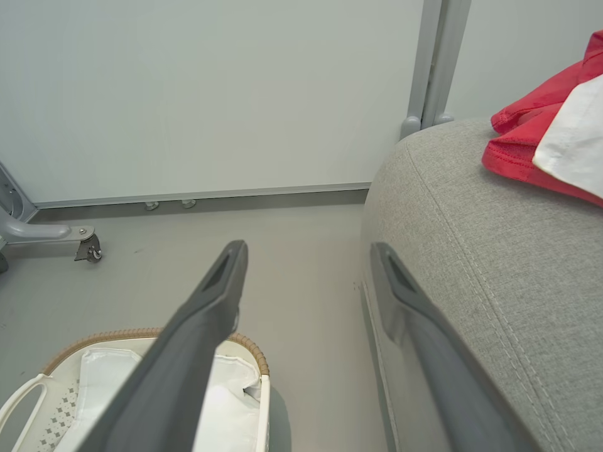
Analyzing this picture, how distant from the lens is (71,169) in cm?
71.3

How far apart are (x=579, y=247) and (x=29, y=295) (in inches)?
36.23

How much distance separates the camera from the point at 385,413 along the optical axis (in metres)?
0.448

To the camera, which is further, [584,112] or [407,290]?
[584,112]

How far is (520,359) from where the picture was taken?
0.603 ft

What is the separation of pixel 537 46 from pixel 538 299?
590mm

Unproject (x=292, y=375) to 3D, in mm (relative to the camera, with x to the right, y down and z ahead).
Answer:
(-15, 242, 497)

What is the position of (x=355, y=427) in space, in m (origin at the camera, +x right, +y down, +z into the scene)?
(0.076, 0.288, 0.438)

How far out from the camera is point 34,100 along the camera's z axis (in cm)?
60.1

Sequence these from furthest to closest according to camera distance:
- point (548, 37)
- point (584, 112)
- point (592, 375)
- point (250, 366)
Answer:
1. point (548, 37)
2. point (250, 366)
3. point (584, 112)
4. point (592, 375)

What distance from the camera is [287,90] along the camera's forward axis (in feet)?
1.979

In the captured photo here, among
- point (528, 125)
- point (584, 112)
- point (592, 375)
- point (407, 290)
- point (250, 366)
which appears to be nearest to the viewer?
point (407, 290)

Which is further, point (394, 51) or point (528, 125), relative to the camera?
point (394, 51)

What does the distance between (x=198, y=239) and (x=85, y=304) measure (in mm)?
268

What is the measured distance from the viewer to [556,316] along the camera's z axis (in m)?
0.187

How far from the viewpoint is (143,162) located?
0.705 metres

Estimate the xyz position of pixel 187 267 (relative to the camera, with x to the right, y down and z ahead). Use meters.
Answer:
(-0.254, 0.093, 0.686)

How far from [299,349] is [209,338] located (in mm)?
487

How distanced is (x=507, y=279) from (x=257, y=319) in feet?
1.473

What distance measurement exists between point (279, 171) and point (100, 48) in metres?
0.413

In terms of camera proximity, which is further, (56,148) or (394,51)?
(56,148)

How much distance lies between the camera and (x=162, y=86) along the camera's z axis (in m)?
0.592

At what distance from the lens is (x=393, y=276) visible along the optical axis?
0.297 ft
